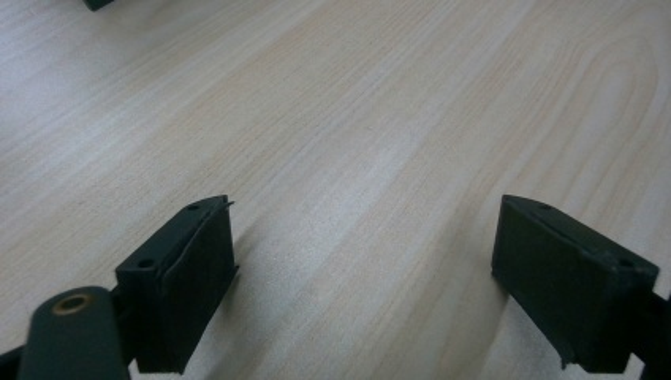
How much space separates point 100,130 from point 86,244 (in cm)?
4.7

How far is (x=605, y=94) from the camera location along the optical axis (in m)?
0.140

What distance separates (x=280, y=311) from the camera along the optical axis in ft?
0.322

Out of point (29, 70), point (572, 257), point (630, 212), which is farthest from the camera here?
point (29, 70)

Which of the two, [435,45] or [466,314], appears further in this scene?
[435,45]

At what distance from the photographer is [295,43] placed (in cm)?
15.3

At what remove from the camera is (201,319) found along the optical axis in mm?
72

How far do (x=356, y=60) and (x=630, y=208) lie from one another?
11.4cm

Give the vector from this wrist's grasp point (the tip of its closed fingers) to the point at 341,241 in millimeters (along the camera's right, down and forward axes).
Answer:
(-8, 9, -5)

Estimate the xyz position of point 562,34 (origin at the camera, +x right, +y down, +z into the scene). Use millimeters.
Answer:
(105, -73, 158)

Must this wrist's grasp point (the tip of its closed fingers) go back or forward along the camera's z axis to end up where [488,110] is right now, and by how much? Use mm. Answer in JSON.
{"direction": "forward", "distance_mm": 21}

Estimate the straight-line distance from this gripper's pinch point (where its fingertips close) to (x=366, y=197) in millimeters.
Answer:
6

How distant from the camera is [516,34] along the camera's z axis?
157mm

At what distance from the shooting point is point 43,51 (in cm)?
15.0

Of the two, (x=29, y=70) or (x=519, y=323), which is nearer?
(x=519, y=323)

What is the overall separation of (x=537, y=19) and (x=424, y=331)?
0.155 meters

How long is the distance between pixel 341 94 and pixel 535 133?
0.250 ft

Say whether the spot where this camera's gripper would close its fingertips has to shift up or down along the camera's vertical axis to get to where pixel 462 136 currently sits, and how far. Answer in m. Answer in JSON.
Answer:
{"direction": "up", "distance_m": 0.027}

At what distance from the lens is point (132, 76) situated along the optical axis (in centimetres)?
14.3

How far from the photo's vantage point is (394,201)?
0.115 metres

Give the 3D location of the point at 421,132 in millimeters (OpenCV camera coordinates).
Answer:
(32, -22, 130)

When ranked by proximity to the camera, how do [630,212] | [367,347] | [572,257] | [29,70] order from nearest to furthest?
[572,257]
[367,347]
[630,212]
[29,70]

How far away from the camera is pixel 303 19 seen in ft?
0.530

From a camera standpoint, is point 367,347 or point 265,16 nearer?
point 367,347

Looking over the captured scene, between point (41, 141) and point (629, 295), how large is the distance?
0.177 m

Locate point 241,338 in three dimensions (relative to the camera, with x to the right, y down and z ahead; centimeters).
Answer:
(-2.6, 4.1, 9.5)

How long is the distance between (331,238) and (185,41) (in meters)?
0.114
